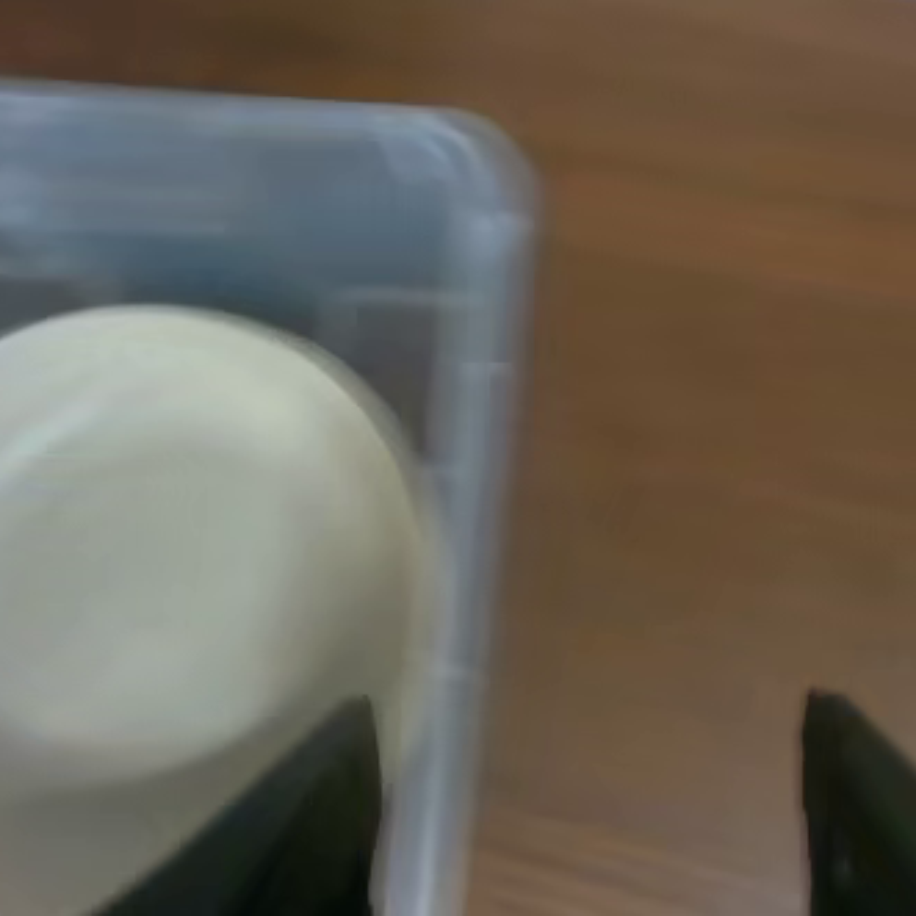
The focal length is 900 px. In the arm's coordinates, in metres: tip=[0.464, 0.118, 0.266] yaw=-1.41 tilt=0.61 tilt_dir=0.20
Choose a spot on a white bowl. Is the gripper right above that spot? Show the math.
White bowl: pixel (114, 560)
Spot straight below the gripper: (589, 621)
Gap right in the image ≈ -0.189 m
Gap up in the image ≈ 0.022 m
Image right, in the arm's axes = (cos(yaw), sin(yaw)) = (cos(-1.41), sin(-1.41)) = (0.160, -0.987)
Image up, in the arm's axes = (-sin(yaw), cos(yaw)) = (0.987, 0.160)
Move = gap right · image right + gap up · image up = -0.189 · (0.160, -0.987) + 0.022 · (0.987, 0.160) = (-0.009, 0.190) m
Target = tip + move = (0.464, 0.118) + (-0.009, 0.190) = (0.455, 0.308) m
Distance to move = √((-0.009)² + 0.190²) = 0.190 m
Lined up (within 0.02 m)? 0.190 ≥ 0.02, so no
